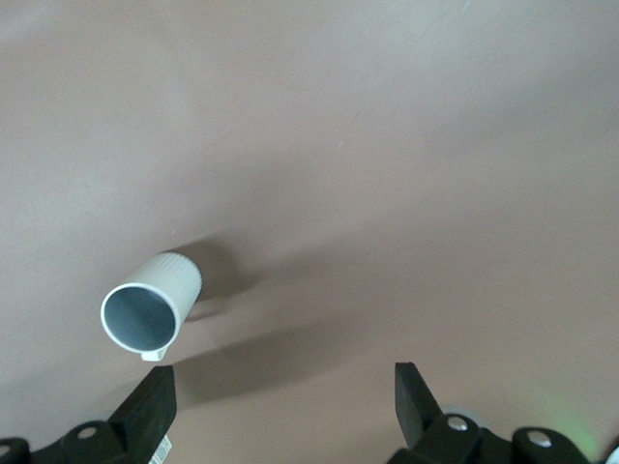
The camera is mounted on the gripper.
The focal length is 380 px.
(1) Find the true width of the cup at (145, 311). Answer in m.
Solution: approx. 0.070 meters
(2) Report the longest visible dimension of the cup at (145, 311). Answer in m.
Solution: approx. 0.119 meters
